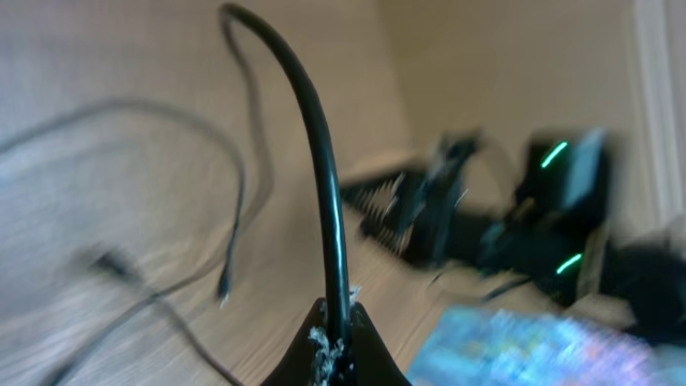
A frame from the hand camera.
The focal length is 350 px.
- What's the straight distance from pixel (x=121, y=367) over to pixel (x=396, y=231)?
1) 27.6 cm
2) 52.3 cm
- 1
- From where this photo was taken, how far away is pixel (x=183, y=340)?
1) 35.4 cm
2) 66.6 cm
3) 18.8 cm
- 1
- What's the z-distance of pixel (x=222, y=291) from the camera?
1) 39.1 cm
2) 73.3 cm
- 1
